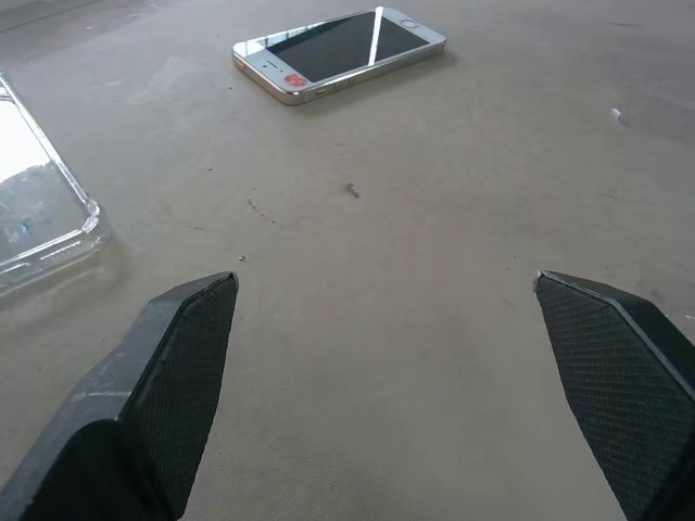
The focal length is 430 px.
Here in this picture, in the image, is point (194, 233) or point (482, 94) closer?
point (194, 233)

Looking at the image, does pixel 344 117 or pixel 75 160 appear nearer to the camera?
pixel 75 160

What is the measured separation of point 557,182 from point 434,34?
0.445 ft

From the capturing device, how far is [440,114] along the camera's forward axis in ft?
0.711

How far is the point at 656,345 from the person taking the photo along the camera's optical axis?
6.3cm

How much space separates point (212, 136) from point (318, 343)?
11.8 centimetres

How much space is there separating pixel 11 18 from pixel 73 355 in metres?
0.232

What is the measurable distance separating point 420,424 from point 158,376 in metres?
0.076

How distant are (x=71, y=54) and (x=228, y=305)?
21.2 cm

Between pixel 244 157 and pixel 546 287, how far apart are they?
0.138 metres

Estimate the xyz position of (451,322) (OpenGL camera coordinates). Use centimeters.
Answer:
(3.3, -1.9, -13.7)

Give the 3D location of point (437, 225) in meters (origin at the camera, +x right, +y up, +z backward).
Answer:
(0.034, 0.014, -0.166)

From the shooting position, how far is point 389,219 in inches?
6.49

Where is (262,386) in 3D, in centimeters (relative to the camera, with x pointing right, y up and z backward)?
(-2.4, -3.4, -11.7)

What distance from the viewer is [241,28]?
25.8cm

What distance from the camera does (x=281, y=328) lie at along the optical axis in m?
0.131

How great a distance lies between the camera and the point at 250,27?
0.260 meters

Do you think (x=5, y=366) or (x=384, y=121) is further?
(x=384, y=121)

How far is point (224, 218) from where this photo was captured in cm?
16.4

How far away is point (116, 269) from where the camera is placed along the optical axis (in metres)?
0.143

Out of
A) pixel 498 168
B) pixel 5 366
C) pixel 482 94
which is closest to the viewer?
pixel 5 366

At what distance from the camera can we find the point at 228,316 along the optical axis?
0.320ft

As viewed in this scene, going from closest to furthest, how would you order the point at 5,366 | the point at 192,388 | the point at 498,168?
1. the point at 192,388
2. the point at 5,366
3. the point at 498,168
